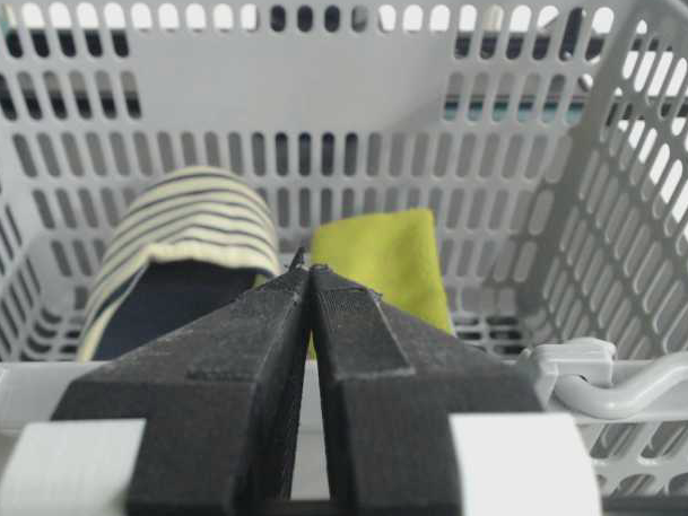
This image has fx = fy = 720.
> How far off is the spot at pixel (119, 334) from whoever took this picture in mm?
376mm or so.
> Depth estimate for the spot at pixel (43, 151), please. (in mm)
467mm from the camera.
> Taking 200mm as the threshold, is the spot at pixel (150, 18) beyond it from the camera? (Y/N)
Y
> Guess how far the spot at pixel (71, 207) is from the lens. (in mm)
I'd estimate 484mm.
